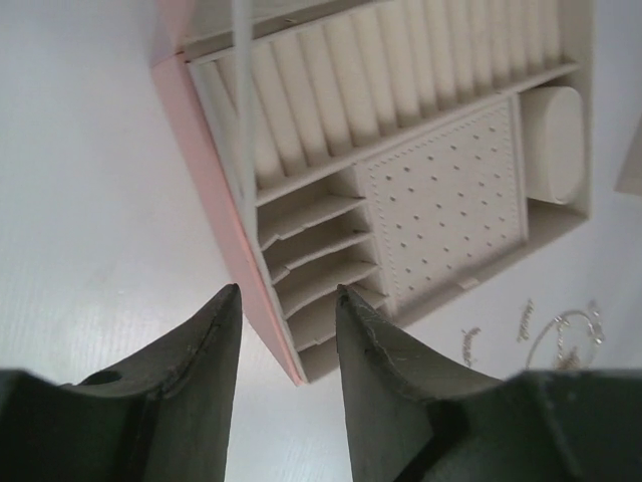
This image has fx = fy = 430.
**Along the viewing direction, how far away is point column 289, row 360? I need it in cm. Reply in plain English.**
The distance between the lens and point column 289, row 360 is 22.3 cm.

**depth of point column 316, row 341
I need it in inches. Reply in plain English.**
From the lens, point column 316, row 341 is about 9.0 in away.

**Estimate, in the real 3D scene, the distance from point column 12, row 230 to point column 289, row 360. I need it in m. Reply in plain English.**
The actual distance between point column 12, row 230 and point column 289, row 360 is close to 0.159 m.

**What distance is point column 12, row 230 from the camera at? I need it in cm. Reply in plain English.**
Looking through the camera, point column 12, row 230 is about 21.2 cm away.

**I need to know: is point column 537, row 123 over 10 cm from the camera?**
Yep

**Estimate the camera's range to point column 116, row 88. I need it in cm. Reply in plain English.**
The estimated depth of point column 116, row 88 from the camera is 21.9 cm.

